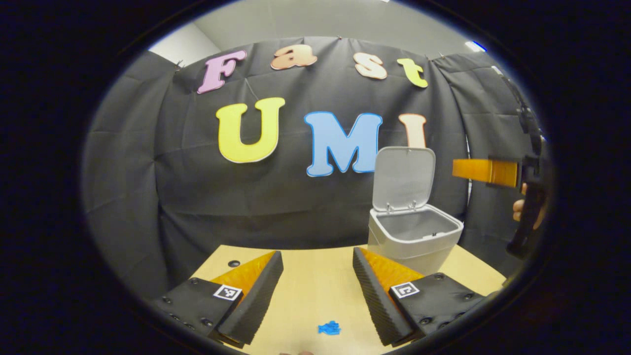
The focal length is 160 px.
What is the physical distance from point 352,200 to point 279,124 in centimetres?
55.0

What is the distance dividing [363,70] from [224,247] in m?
1.361

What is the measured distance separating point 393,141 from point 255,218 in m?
0.854

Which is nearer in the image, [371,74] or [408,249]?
[408,249]

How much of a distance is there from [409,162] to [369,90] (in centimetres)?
60.3

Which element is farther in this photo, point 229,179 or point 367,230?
point 367,230

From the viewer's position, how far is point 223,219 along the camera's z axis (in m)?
0.706

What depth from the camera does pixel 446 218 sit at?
0.323 m

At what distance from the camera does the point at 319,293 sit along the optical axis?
39.3 centimetres

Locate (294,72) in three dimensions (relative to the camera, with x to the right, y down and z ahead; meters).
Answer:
(-0.112, -0.674, 0.657)

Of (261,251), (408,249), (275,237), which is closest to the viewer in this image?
(408,249)

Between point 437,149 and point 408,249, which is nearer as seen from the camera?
point 408,249

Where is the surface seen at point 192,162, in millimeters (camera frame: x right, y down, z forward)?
(-634, -116, 637)

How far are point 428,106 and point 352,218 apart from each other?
0.955 meters

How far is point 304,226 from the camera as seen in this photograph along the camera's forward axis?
754 millimetres

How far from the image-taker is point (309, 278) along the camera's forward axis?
1.554 ft

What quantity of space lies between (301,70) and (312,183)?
2.344 feet

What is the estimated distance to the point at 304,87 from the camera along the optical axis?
2.222 ft

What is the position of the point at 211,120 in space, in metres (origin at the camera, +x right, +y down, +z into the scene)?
(-0.532, -0.364, 0.629)

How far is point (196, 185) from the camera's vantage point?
2.149ft

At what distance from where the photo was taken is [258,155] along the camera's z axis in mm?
679

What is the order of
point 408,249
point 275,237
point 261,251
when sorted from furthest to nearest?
point 275,237 > point 261,251 > point 408,249

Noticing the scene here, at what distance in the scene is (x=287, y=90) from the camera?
2.188 ft
